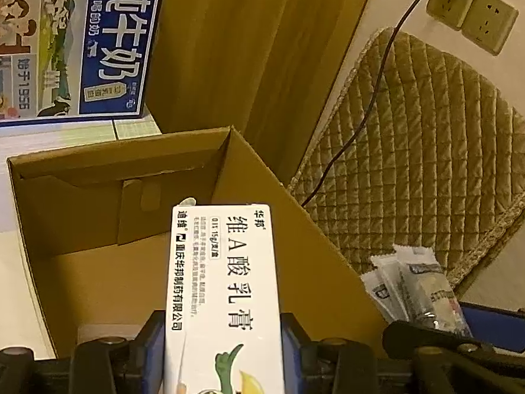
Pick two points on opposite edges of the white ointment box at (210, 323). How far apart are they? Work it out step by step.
Actual size: about 3.7 cm
Edges: (165, 325), (281, 322)
Apparent size = sqrt((281 - 165)^2 + (325 - 322)^2) = 116 px
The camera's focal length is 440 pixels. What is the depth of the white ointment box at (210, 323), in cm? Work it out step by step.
Depth = focal length * actual size / apparent size = 440 * 3.7 / 116 = 14.0 cm
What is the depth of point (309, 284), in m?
0.362
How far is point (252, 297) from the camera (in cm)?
14.5
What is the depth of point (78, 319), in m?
0.374
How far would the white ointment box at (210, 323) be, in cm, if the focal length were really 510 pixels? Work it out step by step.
Depth = focal length * actual size / apparent size = 510 * 3.7 / 116 = 16.3 cm
